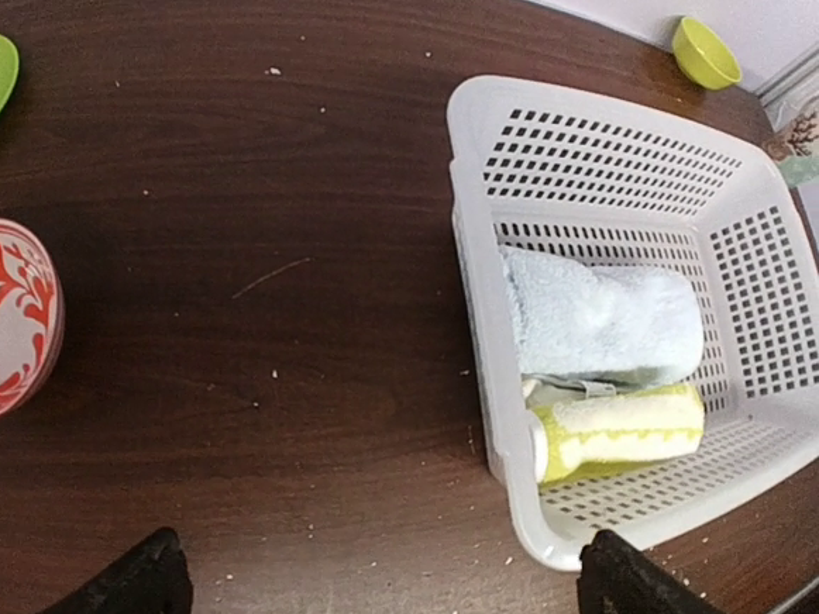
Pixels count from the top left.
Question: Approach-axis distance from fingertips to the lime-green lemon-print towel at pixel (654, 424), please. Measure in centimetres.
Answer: 13.1 cm along the approach axis.

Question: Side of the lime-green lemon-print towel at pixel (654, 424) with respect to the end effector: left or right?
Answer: Pretty sure it's right.

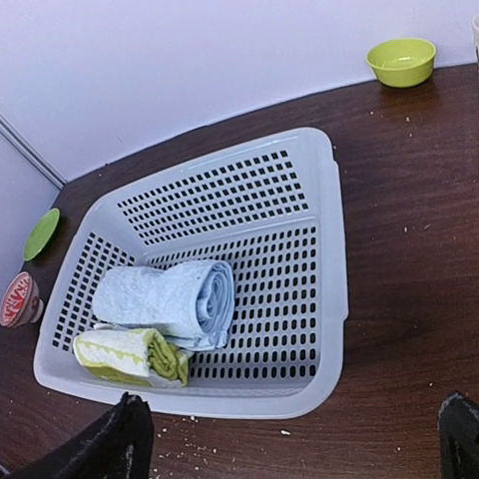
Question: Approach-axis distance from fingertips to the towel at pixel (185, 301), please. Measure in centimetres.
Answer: 20.1 cm along the approach axis.

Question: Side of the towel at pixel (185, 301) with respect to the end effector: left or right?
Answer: Pretty sure it's left.

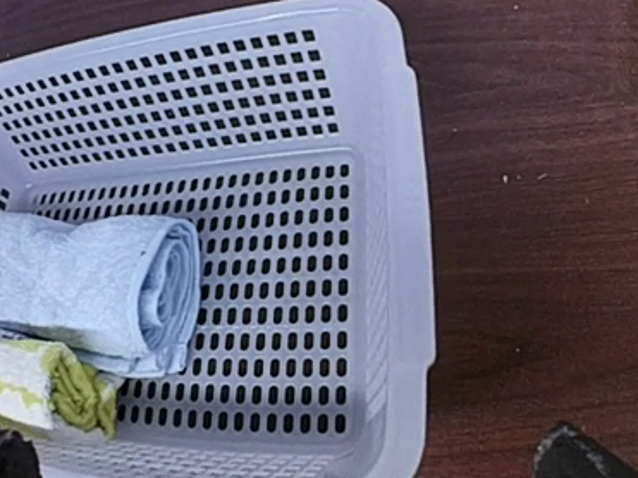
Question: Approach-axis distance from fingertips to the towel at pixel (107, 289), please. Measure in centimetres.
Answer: 18.9 cm along the approach axis.

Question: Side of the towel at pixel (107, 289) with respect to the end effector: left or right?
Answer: Pretty sure it's left.

